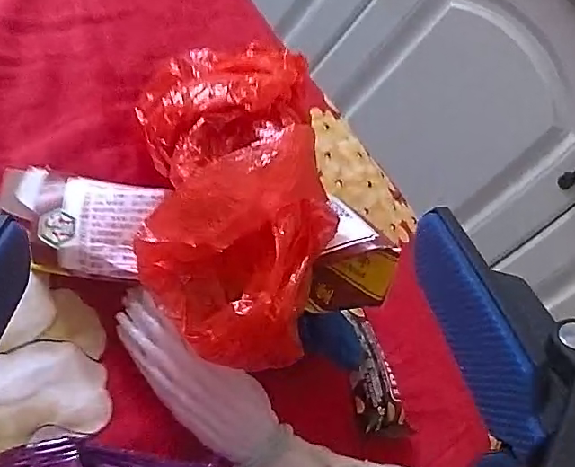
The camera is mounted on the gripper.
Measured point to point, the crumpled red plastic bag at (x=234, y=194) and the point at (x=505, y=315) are 8 cm apart.
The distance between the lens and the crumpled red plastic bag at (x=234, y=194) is 14 cm.
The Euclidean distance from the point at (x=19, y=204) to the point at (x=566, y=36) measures 62 cm.
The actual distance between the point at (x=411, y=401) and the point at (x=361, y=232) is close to 12 cm.
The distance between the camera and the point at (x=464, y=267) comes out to 10 cm.
